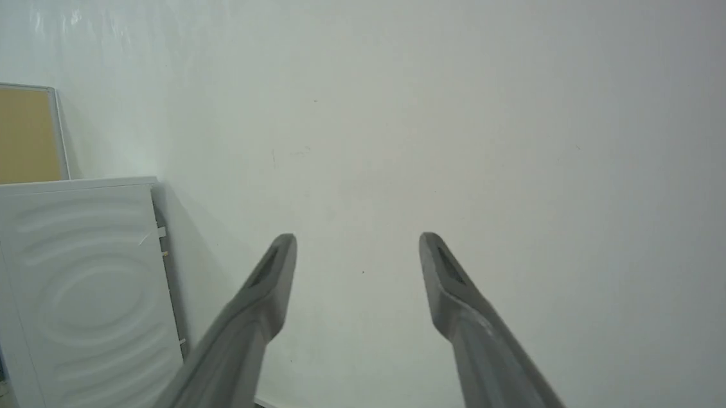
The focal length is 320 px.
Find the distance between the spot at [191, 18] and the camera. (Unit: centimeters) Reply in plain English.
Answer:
The z-distance from the camera to the spot at [191, 18] is 90.6cm.
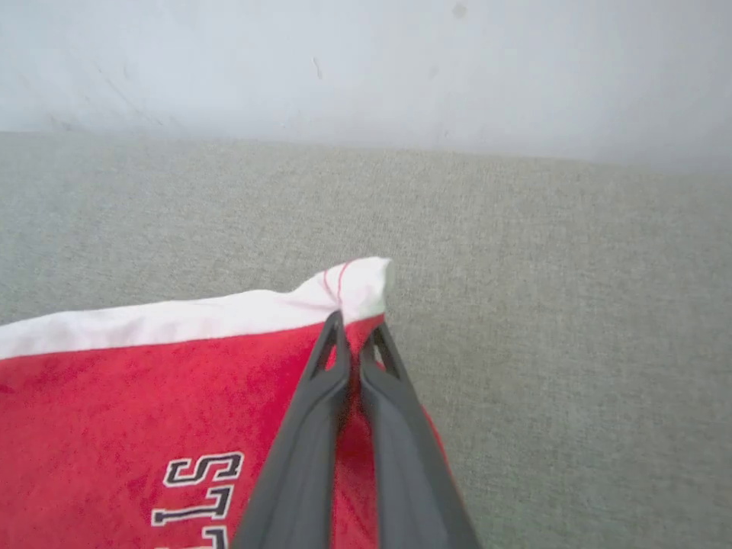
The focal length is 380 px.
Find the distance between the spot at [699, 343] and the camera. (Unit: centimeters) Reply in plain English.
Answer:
The z-distance from the camera to the spot at [699, 343] is 16.7cm.
